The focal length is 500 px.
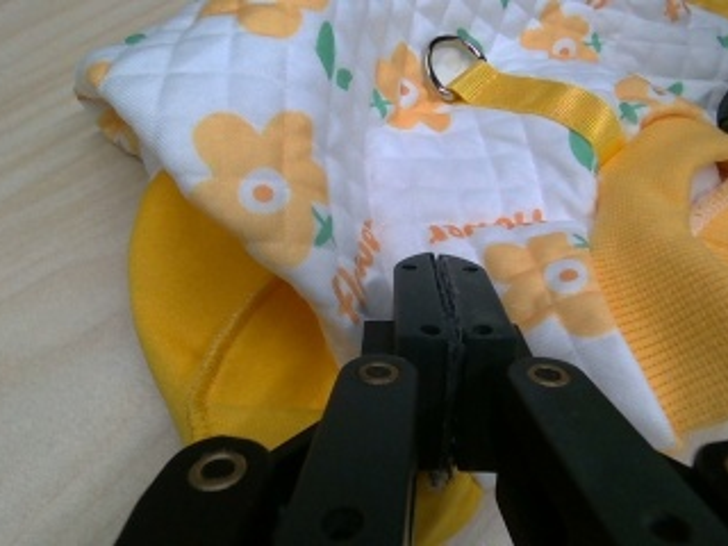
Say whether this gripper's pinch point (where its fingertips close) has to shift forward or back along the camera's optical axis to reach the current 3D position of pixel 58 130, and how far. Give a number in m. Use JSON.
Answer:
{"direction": "forward", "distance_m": 0.027}

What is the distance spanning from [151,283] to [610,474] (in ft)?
0.279

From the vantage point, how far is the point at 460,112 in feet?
0.434

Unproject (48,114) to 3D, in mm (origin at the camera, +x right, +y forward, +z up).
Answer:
(-87, 142, 44)

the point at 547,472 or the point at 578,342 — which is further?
the point at 578,342

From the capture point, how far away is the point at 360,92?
119mm

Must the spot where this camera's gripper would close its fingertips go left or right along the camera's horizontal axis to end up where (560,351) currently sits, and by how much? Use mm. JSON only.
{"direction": "right", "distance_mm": 20}

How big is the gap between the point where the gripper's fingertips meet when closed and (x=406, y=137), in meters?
0.045

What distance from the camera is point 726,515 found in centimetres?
5.0

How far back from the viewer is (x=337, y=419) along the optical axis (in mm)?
62

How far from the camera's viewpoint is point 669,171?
0.359ft

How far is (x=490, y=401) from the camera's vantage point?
77 millimetres

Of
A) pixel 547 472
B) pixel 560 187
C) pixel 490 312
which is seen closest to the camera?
pixel 547 472

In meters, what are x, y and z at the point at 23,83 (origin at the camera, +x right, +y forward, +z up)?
(-0.097, 0.146, 0.054)

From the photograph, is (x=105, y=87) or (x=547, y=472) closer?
(x=547, y=472)

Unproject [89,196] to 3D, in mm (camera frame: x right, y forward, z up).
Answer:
(-70, 131, 20)

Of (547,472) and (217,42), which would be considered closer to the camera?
(547,472)

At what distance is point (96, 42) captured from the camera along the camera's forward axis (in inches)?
6.23

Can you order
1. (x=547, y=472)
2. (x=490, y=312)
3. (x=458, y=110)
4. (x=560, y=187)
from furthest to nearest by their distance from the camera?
(x=458, y=110), (x=560, y=187), (x=490, y=312), (x=547, y=472)

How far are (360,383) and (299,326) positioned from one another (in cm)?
3.3

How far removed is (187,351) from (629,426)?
0.075 metres

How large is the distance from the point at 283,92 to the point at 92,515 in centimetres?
8.8

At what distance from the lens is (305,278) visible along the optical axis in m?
0.085

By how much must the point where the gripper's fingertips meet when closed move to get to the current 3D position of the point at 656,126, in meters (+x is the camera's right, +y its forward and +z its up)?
(0.063, 0.017, 0.048)

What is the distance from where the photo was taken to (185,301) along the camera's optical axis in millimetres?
98
